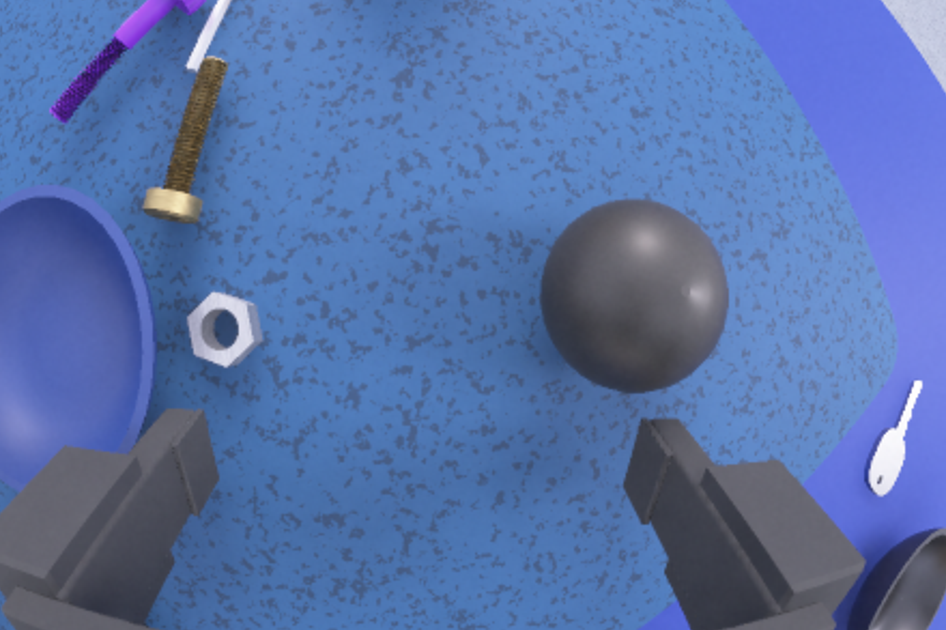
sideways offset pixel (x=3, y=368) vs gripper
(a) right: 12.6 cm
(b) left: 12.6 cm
b
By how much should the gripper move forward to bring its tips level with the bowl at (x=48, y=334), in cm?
1.4 cm
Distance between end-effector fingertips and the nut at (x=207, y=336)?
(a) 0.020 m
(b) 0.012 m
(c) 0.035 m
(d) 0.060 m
d
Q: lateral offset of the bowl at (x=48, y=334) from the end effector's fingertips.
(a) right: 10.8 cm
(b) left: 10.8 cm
b
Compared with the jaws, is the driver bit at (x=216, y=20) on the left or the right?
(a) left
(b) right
a
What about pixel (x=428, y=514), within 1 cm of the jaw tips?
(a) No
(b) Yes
a
